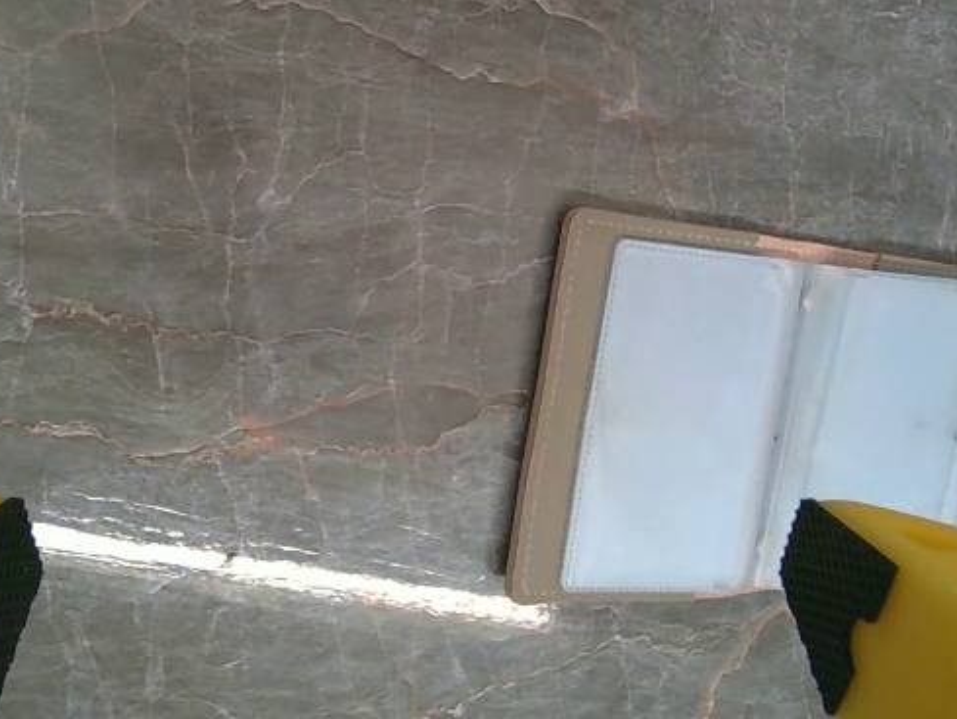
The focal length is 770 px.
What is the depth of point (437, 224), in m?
0.189
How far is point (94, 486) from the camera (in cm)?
17.4
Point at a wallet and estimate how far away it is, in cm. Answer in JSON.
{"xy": [732, 377], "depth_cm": 20.8}
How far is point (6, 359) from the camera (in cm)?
16.6
